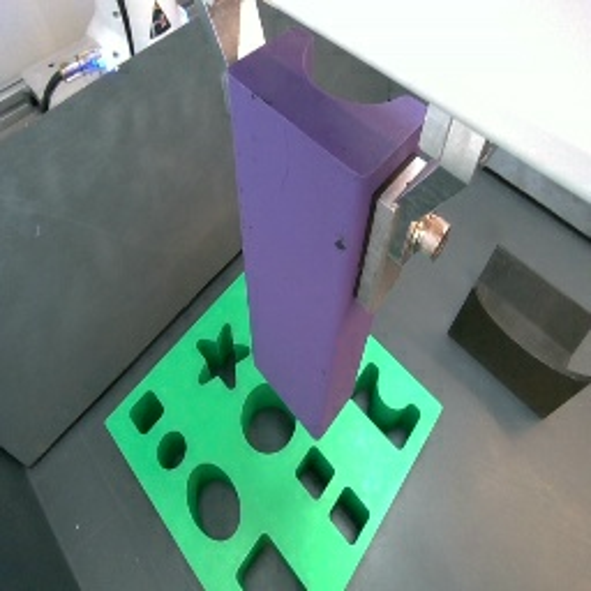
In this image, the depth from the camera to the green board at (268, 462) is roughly 321 millimeters.
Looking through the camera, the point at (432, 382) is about 405 millimeters away.
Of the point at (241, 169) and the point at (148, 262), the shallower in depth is the point at (241, 169).
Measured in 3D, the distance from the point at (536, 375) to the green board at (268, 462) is 277 millimeters.
